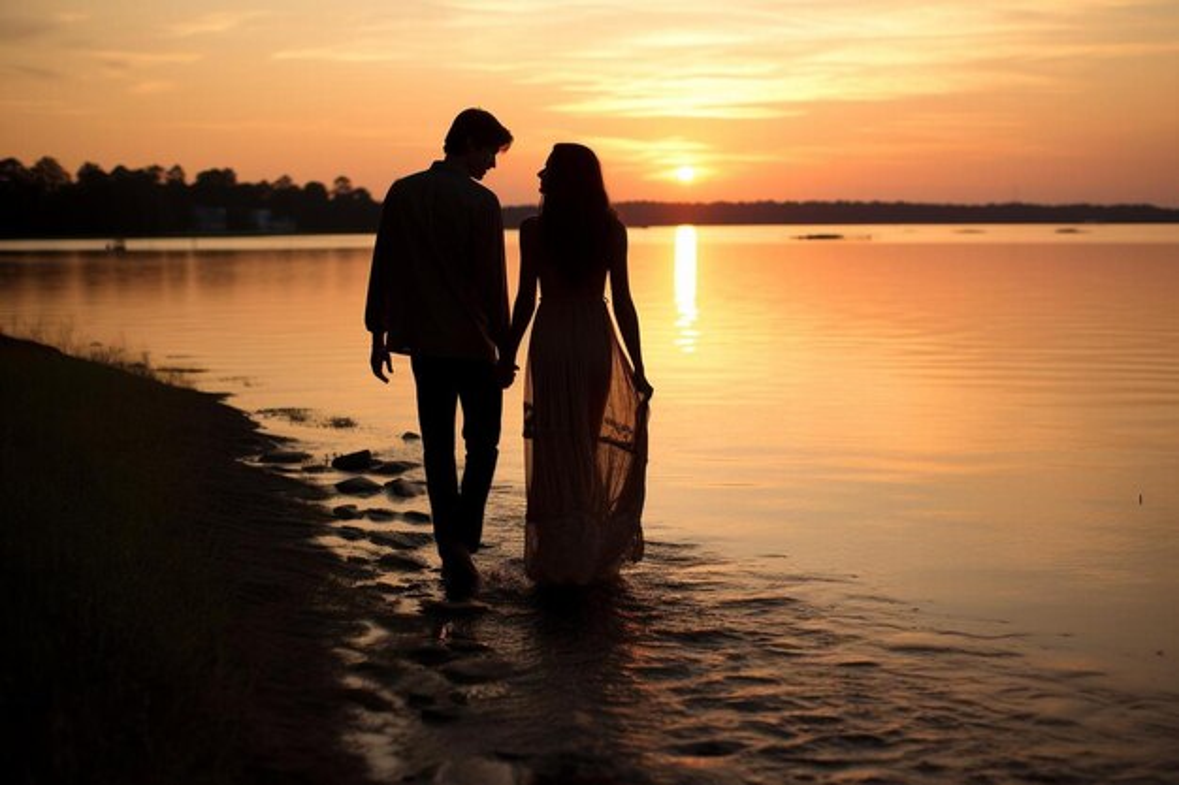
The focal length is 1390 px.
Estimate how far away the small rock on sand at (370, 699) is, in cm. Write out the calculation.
Endpoints: (342, 688), (391, 709)
Physical size ≈ 24.4 cm
Apparent size = √((391 − 342)² + (709 − 688)²) = 53 px
Depth = focal length × physical size / apparent size = 1390 × 24.4 / 53 = 639.9 cm
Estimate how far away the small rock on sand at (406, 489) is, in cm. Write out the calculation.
Endpoints: (383, 484), (424, 492)
Physical size ≈ 36.7 cm
Apparent size = √((424 − 383)² + (492 − 484)²) = 42 px
Depth = focal length × physical size / apparent size = 1390 × 36.7 / 42 = 1214.6 cm
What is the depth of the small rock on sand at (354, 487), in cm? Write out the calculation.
Endpoints: (333, 486), (381, 486)
Physical size ≈ 41.7 cm
Apparent size = 381 − 333 = 48 px
Depth = focal length × physical size / apparent size = 1390 × 41.7 / 48 = 1207.6 cm
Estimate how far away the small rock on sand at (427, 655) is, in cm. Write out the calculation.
Endpoints: (406, 656), (452, 652)
Physical size ≈ 23.3 cm
Apparent size = √((452 − 406)² + (656 − 652)²) = 46 px
Depth = focal length × physical size / apparent size = 1390 × 23.3 / 46 = 704.1 cm
